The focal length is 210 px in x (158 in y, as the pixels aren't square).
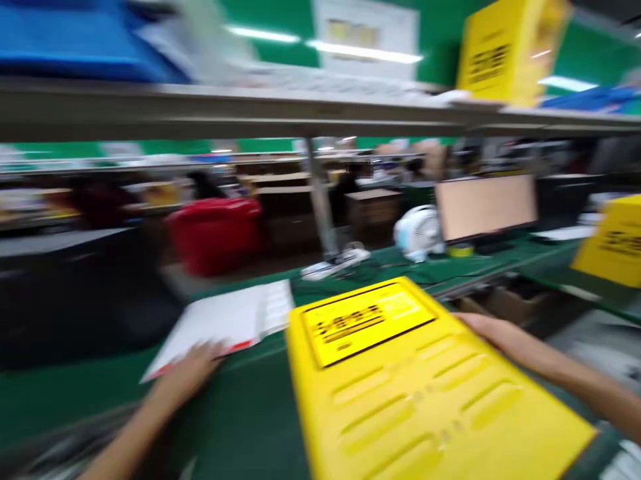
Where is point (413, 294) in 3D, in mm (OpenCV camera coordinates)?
(163, 129, 351)

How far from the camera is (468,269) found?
0.689 m

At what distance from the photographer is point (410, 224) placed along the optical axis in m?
0.747

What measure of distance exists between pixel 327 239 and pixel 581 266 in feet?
2.943

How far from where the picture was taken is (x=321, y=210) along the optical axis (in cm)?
83.6

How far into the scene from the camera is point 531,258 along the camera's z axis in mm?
650

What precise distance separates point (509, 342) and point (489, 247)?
0.815m

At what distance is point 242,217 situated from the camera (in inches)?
90.86

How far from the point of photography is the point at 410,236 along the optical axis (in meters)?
0.760

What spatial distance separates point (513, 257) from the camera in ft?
2.262

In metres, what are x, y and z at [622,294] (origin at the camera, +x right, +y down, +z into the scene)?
(0.828, 0.205, 0.399)

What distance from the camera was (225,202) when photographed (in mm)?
2301

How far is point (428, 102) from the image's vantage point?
18.19 inches

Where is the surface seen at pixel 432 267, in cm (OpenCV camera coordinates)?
(42.3, 14.4, 74.5)
